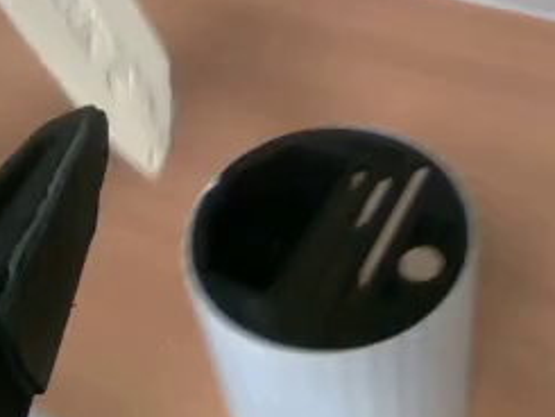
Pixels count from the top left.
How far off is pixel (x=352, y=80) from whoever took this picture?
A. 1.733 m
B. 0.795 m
B.

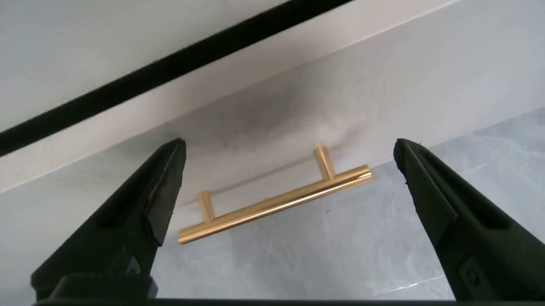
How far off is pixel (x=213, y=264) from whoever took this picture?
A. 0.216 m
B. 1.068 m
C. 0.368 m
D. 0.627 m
D.

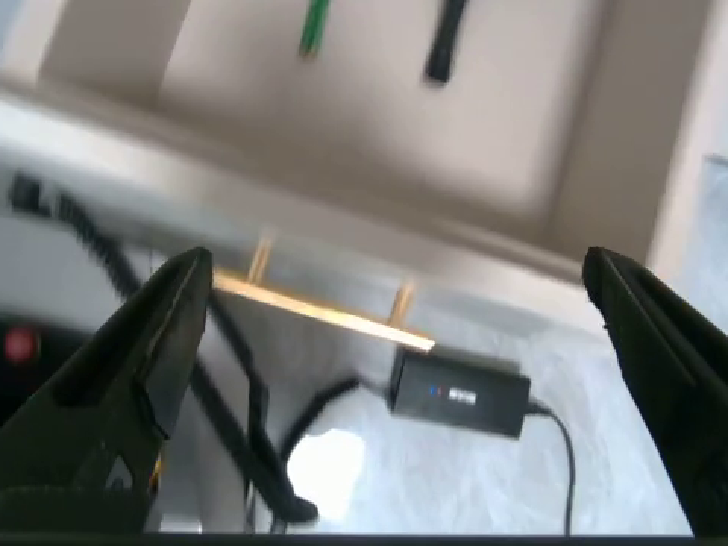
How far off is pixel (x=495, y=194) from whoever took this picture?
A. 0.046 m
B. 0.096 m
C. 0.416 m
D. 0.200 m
C.

